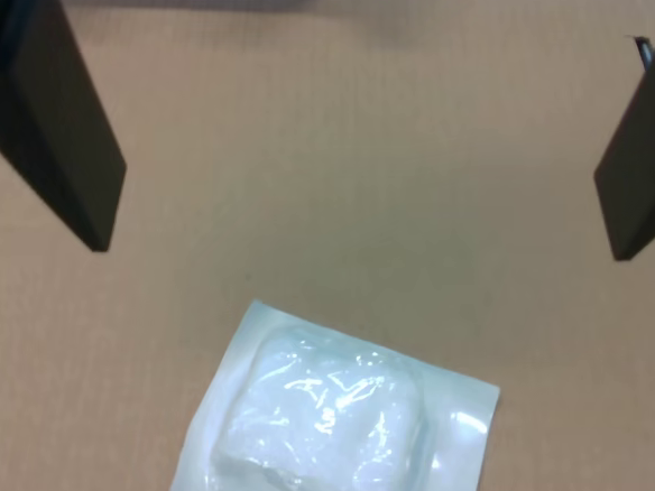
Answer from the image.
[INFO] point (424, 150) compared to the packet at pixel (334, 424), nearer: the packet at pixel (334, 424)
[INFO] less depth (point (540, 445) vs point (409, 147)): point (540, 445)
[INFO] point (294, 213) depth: 267 mm
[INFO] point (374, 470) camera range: 185 mm
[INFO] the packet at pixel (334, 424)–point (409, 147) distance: 137 mm
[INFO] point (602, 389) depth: 232 mm
